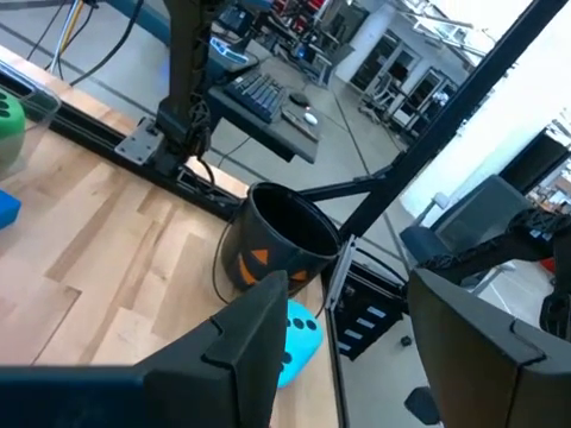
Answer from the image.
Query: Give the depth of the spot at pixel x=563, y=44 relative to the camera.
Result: 152.4 in
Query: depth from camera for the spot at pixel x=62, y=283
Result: 17.8 in
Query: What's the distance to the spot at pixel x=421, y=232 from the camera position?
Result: 104.1 in
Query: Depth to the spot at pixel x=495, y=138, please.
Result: 164.0 in
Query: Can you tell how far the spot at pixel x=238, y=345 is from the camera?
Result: 2.6 in
